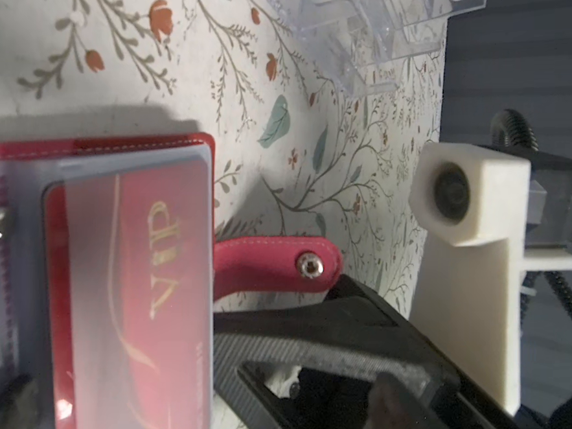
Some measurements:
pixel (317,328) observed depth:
160 mm
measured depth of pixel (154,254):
112 mm
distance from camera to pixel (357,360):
155 mm
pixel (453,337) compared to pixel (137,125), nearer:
pixel (137,125)
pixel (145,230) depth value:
108 mm
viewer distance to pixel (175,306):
122 mm
